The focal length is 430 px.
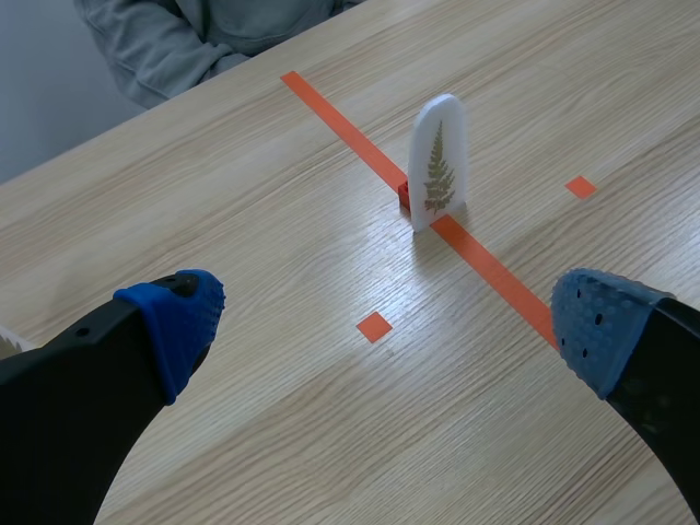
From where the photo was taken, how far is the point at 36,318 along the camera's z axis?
382 mm

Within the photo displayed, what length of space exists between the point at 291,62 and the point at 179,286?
19.75 inches

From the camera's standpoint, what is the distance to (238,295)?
0.364m

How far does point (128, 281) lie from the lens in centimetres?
38.8

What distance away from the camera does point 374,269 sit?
14.08 inches

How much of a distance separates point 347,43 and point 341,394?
43.0cm

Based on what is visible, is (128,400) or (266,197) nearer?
(128,400)

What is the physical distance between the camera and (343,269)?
0.362 meters

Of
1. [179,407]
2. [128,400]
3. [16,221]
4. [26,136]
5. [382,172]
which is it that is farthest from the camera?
[26,136]

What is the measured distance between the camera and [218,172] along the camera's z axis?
1.455ft

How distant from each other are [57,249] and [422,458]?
39.3cm

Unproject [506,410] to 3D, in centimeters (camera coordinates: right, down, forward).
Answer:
(10.3, 9.4, 28.7)

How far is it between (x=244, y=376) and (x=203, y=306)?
243mm

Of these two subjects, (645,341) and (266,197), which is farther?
(266,197)

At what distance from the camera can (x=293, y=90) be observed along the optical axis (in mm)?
495

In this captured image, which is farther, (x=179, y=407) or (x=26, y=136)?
(x=26, y=136)

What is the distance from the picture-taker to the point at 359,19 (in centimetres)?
55.2

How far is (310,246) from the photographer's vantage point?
379mm

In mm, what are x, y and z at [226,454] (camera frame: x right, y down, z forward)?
(-89, 129, 299)

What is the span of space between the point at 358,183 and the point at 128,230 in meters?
0.230

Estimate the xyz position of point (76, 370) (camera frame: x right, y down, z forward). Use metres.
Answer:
(-0.045, 0.016, 0.069)

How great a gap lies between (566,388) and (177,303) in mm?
278

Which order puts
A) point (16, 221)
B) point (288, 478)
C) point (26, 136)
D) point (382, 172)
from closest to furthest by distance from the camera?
point (288, 478) → point (382, 172) → point (16, 221) → point (26, 136)
